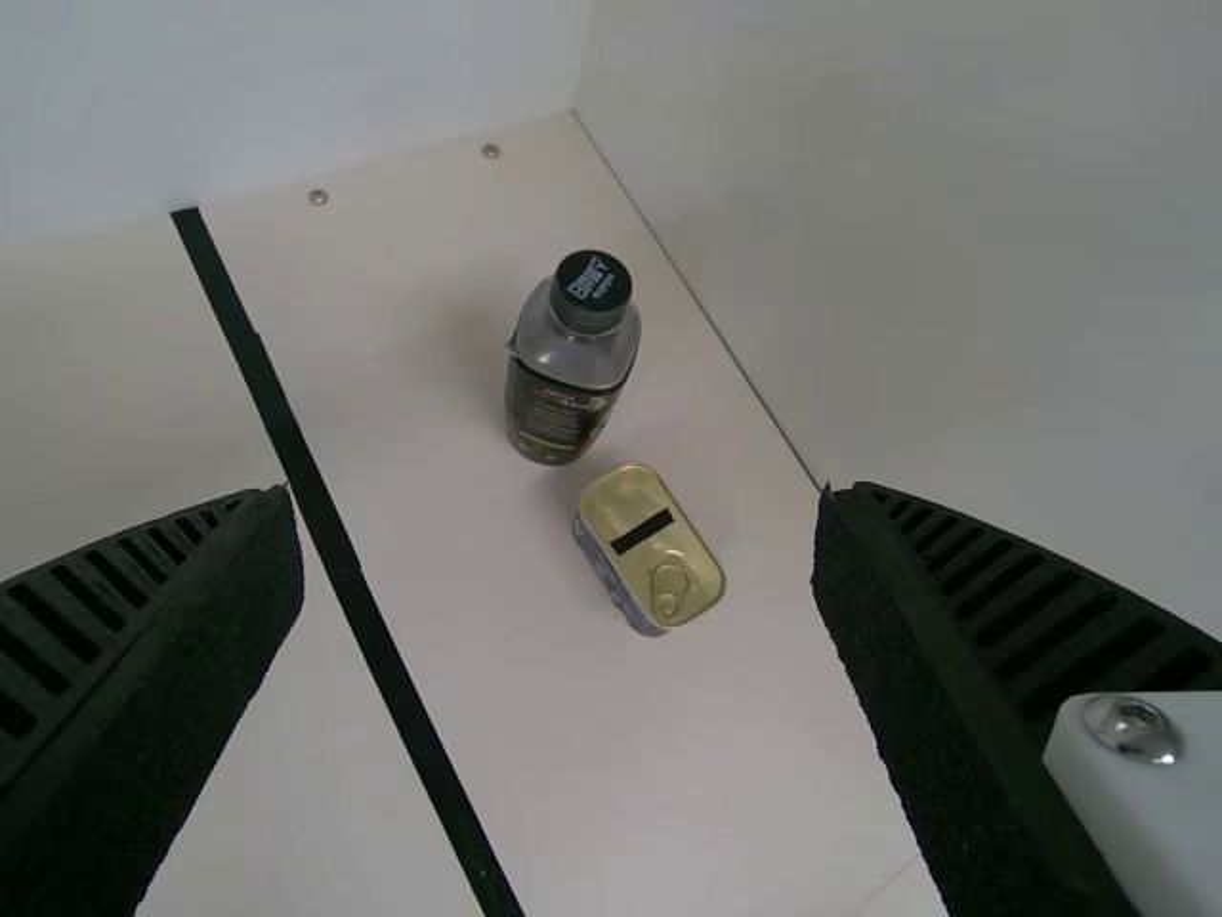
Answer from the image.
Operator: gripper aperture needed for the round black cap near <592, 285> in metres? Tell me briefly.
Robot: Something like 0.037 metres.
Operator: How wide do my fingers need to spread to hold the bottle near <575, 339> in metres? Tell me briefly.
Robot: It's about 0.063 metres across.
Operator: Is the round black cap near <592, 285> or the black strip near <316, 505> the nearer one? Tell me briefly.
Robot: Looks like the round black cap.
